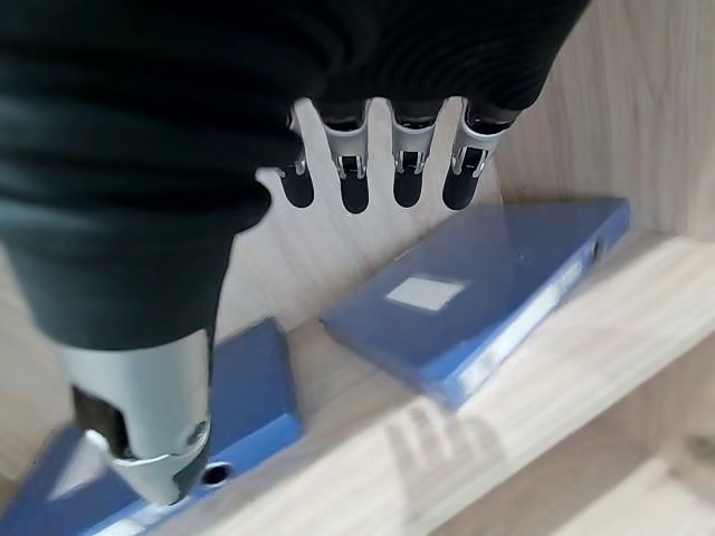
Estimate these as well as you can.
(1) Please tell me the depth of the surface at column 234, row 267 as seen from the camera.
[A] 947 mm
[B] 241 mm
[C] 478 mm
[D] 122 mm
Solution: C
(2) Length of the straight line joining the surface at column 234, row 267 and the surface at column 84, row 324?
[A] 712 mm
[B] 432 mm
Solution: B
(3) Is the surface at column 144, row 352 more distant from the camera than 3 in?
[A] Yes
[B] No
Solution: B
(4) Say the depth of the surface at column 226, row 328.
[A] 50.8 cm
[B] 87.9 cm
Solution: A
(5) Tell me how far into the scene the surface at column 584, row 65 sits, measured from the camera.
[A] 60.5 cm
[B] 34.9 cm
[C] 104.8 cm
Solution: B
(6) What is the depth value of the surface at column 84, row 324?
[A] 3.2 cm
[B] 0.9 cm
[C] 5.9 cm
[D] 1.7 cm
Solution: C
